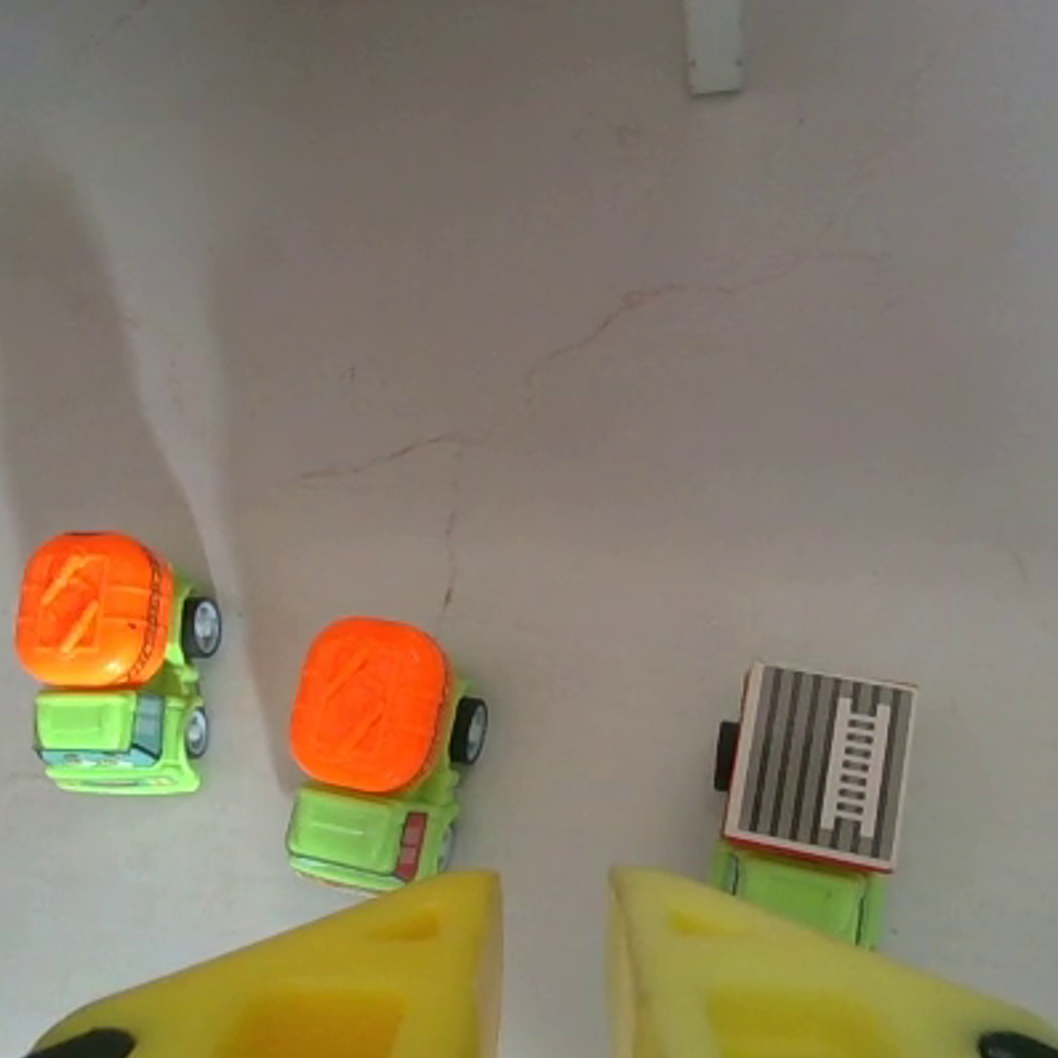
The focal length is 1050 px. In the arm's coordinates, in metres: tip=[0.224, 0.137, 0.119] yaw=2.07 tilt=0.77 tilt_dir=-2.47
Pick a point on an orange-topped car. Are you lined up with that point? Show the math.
Orange-topped car: pixel (390, 720)
Where the gripper would land if lowered vertically: (651, 888)
Offset right in the image ≈ -0.041 m
Offset up in the image ≈ 0.028 m
Image right, in the arm's axes = (cos(yaw), sin(yaw)) = (cos(2.07), sin(2.07)) = (-0.479, 0.878)
Image up, in the arm's axes = (-sin(yaw), cos(yaw)) = (-0.878, -0.479)
Move = offset right × image right + offset up × image up = -0.041 × (-0.479, 0.878) + 0.028 × (-0.878, -0.479) = (-0.005, -0.049) m
Goal = tip + move = (0.224, 0.137) + (-0.005, -0.049) = (0.219, 0.088) m
Length of the move = √((-0.005)² + (-0.049)²) = 0.049 m
Lined up (within 0.02 m)? 0.049 ≥ 0.02, so no
